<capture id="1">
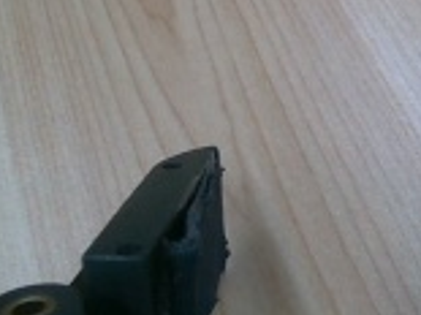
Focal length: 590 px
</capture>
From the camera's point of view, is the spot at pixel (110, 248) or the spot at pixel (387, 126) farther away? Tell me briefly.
The spot at pixel (387, 126), I'd say.
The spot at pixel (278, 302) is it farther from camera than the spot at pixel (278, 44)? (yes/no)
no
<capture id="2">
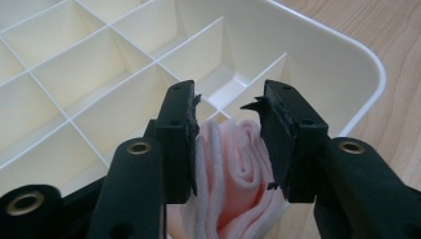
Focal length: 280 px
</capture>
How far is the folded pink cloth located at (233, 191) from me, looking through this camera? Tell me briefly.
It's roughly 10.1cm from the lens.
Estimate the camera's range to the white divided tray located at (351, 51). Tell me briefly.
It's roughly 14.5cm from the lens.
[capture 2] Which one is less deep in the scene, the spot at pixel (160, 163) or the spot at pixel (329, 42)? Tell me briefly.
Closer: the spot at pixel (160, 163)
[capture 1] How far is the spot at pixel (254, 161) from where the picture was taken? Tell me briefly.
It's 11.9cm away.
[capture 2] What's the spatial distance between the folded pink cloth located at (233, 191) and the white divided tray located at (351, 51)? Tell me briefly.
Close to 10.0cm.
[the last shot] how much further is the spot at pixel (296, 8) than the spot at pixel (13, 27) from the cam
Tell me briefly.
I'd say 8.4cm.
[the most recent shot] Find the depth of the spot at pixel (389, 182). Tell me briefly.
6.2cm or so.
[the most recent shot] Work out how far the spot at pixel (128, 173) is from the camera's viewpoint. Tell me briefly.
Close to 6.5cm.
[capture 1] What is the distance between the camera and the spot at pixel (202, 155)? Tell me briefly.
I'd say 9.0cm.
